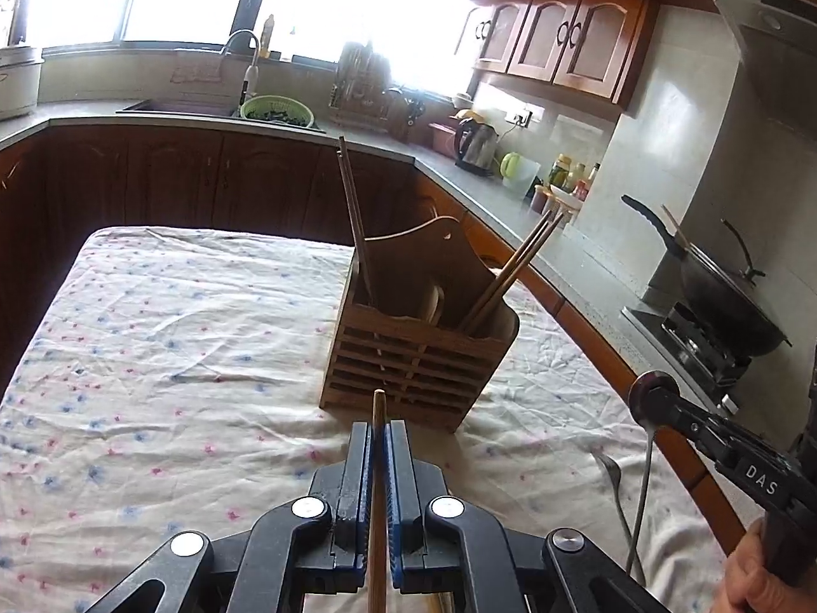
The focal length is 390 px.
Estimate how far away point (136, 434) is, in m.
0.270
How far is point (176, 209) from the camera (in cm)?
127.0
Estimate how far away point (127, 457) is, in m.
0.250
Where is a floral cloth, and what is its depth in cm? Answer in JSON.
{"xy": [161, 407], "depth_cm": 30.0}
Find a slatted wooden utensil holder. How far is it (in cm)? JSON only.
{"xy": [429, 370], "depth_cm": 33.5}
